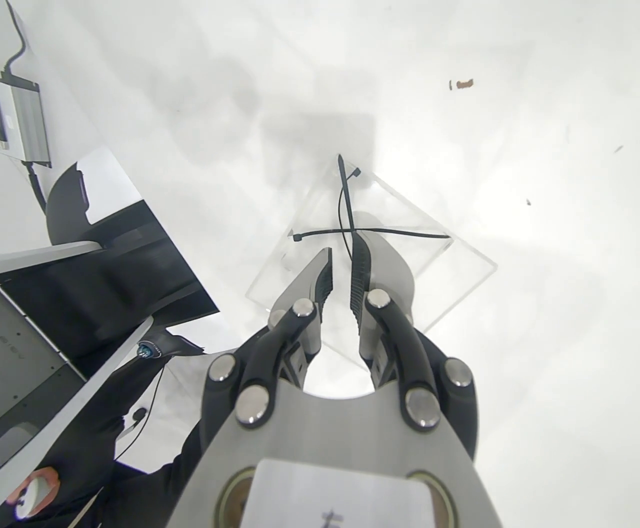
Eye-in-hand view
Are the camera and the spot at (212,329) separated by more than 0.95 meters?
A: No
B: Yes
A

how far away is the spot at (155,332) from the camera in this shot
A: 0.440 meters
B: 0.624 meters
C: 0.884 meters
B

What depth would a depth sensor at the camera report for the spot at (466,369)?
A: 0.035 meters
B: 0.067 meters
B

Need depth of the spot at (498,221) from the camera.
A: 0.139 meters
B: 0.014 meters
C: 0.064 meters
D: 0.030 meters
A

Compute the norm of the vector from the spot at (137,422) to the spot at (116,399).
A: 2.040 meters
B: 1.034 meters
C: 7.934 meters
D: 4.023 meters
B

The spot at (137,422) is less than 0.9 meters from camera, true?
A: No
B: Yes
A

What is the depth value of the spot at (168,203)?
A: 0.160 meters
B: 0.237 meters
A

